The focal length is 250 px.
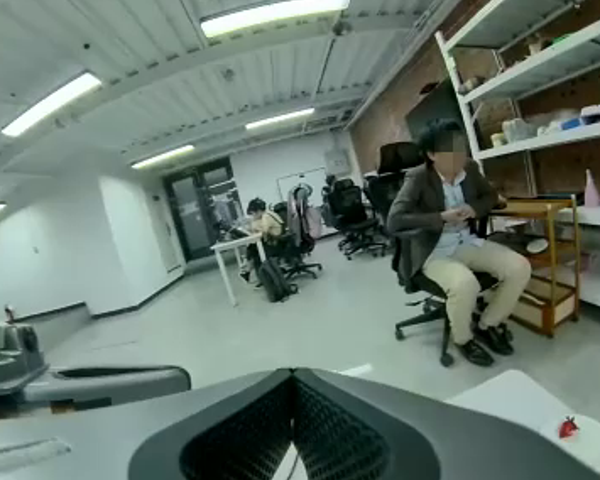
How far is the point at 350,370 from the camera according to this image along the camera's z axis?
130.2cm

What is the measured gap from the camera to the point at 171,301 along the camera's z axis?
3928mm

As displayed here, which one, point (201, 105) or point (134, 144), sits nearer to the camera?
point (201, 105)

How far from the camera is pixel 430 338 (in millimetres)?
1368

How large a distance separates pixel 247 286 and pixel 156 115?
299.6 cm

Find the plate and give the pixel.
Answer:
[592, 445]

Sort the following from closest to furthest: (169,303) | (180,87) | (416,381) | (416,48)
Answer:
(416,381) → (416,48) → (180,87) → (169,303)

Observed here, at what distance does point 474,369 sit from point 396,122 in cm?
383.2

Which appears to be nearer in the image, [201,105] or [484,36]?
[484,36]

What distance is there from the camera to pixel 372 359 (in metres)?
1.357

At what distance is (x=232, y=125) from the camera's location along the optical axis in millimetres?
4320

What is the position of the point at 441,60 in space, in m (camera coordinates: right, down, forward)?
(1.578, -2.005, 2.299)

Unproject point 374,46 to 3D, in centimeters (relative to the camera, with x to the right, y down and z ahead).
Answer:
(105.2, -273.1, 304.6)

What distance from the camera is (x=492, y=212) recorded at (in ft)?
3.978

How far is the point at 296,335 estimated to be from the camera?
1891mm

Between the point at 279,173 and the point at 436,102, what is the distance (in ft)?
11.801

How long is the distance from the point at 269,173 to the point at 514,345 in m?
4.932

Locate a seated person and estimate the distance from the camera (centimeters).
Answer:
(452,242), 118.6 centimeters

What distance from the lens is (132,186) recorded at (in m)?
4.447
